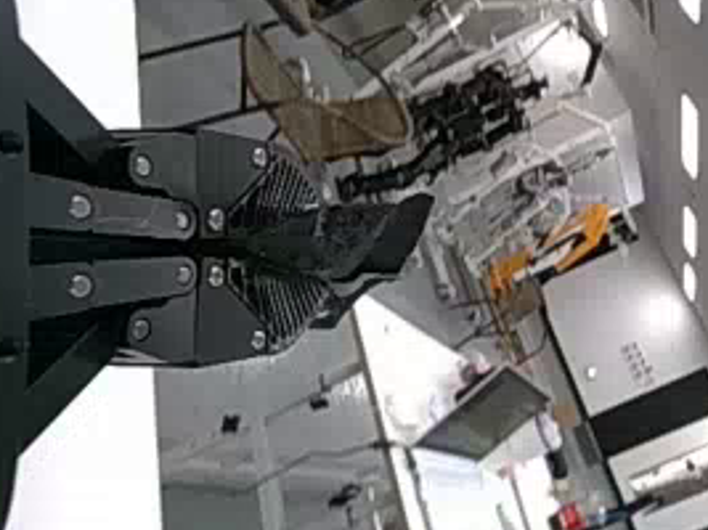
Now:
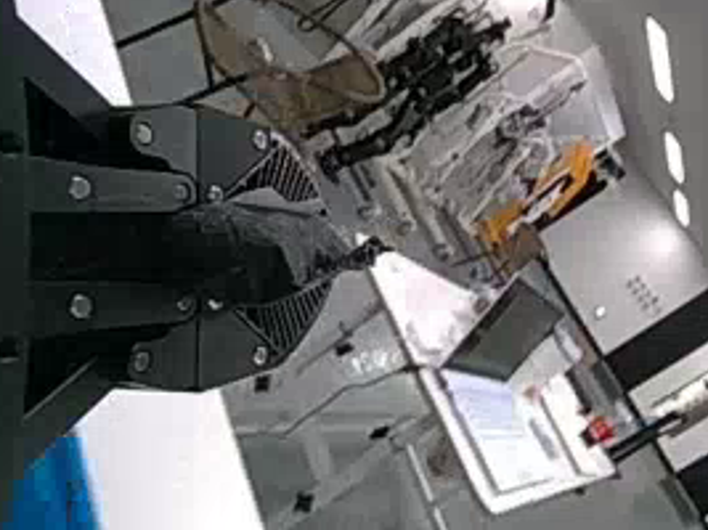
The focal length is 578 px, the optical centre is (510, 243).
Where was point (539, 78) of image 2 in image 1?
[568, 135]
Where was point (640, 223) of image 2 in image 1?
[645, 291]
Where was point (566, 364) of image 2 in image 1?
[544, 449]
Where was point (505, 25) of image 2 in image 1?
[542, 84]
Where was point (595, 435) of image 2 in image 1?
[563, 523]
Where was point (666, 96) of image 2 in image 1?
[691, 172]
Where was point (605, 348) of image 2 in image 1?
[591, 410]
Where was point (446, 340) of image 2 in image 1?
[424, 413]
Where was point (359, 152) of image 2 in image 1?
[378, 183]
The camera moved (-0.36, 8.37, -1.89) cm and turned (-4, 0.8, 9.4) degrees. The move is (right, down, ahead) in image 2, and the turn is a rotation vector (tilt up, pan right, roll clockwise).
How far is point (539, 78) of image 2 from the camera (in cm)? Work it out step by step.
In image 1: (568, 135)
Lens distortion: small
With the camera's turn undone = (568, 135) rotated by (4, -0.8, -9.4) degrees = (539, 85)
Parallax in y = 85 - 78 = 7 px, too small to triangulate
Depth ≈ 621.5 cm
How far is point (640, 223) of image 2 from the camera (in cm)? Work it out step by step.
In image 1: (645, 291)
Lens distortion: small
With the camera's turn undone = (645, 291) rotated by (4, -0.8, -9.4) degrees = (639, 229)
Parallax in y = 229 - 223 = 6 px, too small to triangulate
Depth ≈ 870.9 cm
